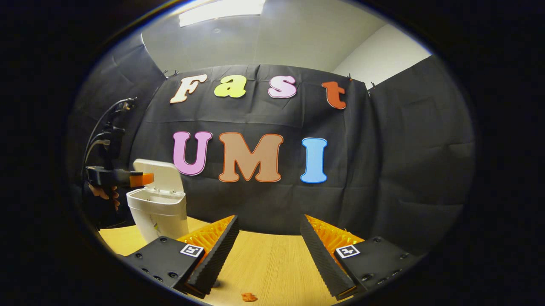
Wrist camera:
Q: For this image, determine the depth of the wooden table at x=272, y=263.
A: The depth is 40.1 centimetres.
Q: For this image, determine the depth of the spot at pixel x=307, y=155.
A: The depth is 72.1 centimetres.
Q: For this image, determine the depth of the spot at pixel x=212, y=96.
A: The depth is 79.4 centimetres.
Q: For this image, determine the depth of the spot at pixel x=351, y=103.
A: The depth is 74.4 centimetres.
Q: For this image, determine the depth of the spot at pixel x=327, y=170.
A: The depth is 71.0 centimetres.
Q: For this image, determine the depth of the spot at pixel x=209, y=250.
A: The depth is 7.5 centimetres.
